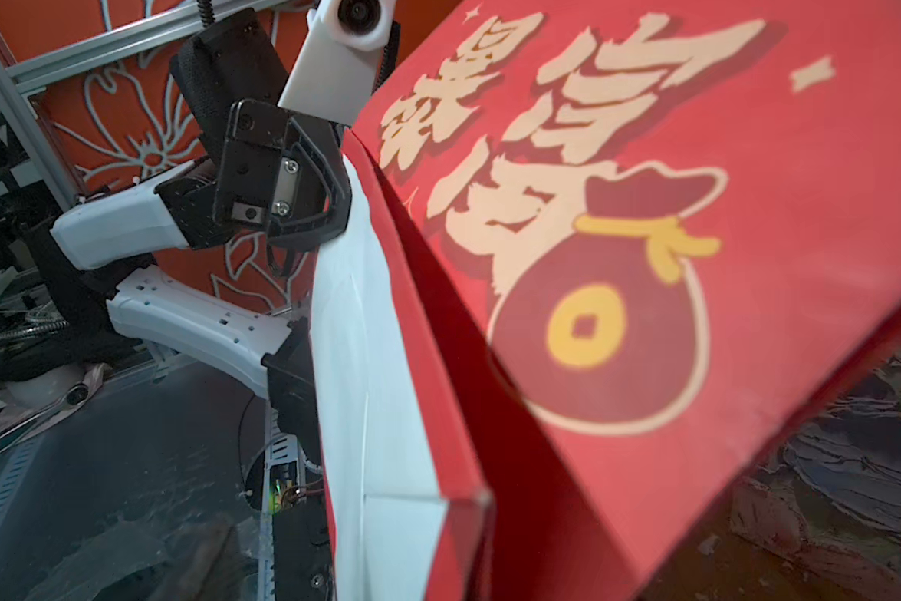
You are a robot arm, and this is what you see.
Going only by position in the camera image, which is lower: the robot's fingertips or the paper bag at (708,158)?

the robot's fingertips

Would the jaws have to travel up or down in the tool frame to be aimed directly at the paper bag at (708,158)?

up

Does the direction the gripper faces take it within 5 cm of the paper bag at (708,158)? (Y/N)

N

